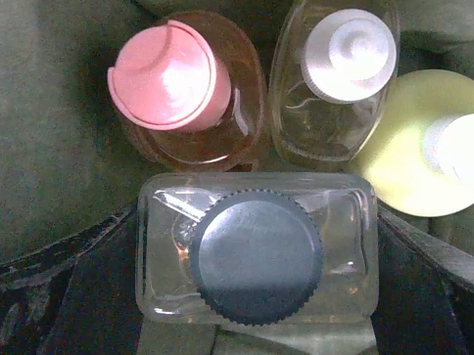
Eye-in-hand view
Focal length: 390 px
**Question:** the black cap, width
a. 63 mm
b. 32 mm
**Answer:** b

**Question:** Please report the distance between the lens and the black cap.
a. 186 mm
b. 92 mm
c. 131 mm
d. 264 mm
**Answer:** b

